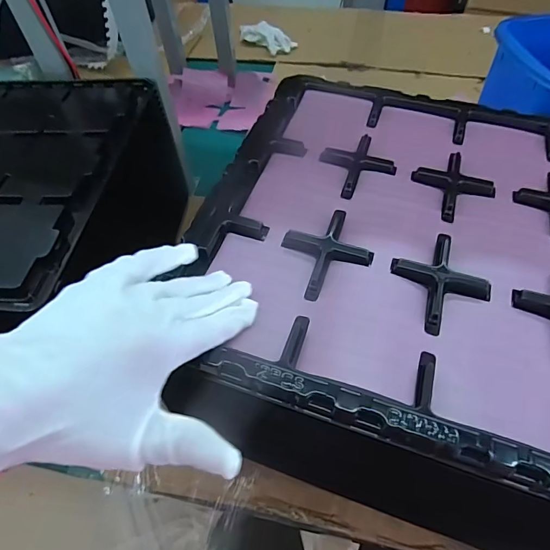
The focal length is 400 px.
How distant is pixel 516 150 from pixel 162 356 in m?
0.355

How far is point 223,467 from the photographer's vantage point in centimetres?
18.2

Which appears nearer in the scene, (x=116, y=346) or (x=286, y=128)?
(x=116, y=346)

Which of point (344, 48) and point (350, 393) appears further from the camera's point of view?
point (344, 48)

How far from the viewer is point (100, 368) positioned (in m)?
0.181

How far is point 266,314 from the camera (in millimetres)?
264

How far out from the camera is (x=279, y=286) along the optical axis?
0.280m

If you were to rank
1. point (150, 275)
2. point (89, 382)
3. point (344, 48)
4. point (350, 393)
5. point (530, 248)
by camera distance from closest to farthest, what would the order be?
point (89, 382) → point (350, 393) → point (150, 275) → point (530, 248) → point (344, 48)

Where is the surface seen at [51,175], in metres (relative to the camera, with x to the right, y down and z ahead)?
(-0.224, -0.100, 0.398)

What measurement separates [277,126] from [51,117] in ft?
0.902

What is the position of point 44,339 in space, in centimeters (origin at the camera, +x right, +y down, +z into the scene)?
(-10.9, 3.0, 18.8)

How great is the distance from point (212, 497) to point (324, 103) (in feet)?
1.342

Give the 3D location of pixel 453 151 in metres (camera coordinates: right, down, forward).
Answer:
(0.163, -0.113, 0.364)

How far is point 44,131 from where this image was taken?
446 millimetres

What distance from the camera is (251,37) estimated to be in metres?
0.970

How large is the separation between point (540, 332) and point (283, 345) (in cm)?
16.6

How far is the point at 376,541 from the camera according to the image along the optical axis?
0.366 meters

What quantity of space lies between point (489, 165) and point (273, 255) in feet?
0.707

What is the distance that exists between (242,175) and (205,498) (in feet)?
1.019

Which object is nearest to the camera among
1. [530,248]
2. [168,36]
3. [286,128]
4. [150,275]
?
[150,275]

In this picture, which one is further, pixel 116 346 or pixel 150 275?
pixel 150 275

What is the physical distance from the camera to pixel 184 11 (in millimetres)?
1080

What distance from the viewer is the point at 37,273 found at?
32.2cm
